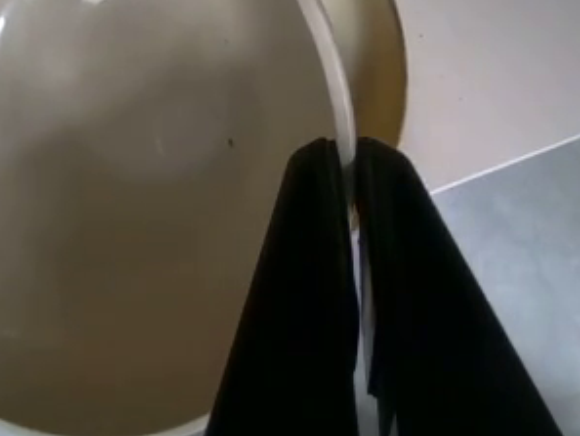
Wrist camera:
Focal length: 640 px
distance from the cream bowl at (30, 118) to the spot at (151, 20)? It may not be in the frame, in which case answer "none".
1.9 inches

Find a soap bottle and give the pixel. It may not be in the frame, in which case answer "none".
none

